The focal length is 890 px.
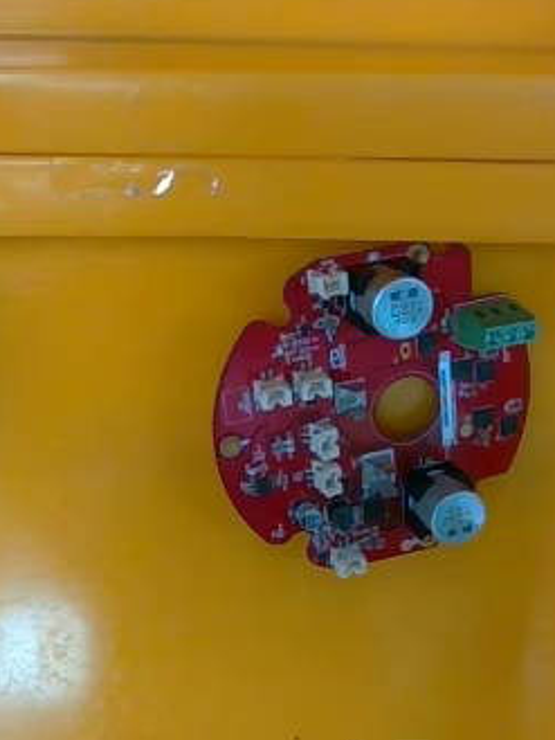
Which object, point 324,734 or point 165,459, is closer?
point 165,459

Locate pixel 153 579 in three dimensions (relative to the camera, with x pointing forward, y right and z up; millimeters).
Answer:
(264, -37, -63)

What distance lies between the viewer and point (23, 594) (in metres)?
0.26

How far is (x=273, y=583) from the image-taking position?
0.27m

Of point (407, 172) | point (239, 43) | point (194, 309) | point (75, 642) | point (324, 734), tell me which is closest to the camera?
point (407, 172)

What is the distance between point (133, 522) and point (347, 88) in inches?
5.72

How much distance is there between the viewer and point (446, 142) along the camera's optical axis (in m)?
0.17

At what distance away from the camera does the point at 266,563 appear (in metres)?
0.27

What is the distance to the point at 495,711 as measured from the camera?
0.991 ft

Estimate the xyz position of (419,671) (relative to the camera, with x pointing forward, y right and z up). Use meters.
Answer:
(0.291, 0.044, -0.096)

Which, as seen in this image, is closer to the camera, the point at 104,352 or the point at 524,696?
the point at 104,352

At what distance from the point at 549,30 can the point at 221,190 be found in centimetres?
11.2

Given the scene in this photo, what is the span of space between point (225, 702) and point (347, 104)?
0.20 meters

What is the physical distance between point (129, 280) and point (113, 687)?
0.436 ft

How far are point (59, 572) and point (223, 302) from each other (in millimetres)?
95

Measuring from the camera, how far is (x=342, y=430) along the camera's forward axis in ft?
0.80

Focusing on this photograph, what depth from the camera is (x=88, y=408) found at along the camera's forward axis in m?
0.24

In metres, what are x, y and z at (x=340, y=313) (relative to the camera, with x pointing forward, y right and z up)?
(0.231, 0.016, 0.014)

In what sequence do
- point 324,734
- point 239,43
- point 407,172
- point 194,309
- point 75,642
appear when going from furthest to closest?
point 324,734, point 75,642, point 194,309, point 239,43, point 407,172

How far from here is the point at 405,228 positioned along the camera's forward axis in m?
0.17

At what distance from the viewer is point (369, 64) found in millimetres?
210

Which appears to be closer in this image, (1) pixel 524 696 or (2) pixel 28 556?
(2) pixel 28 556

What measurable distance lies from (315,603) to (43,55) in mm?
176
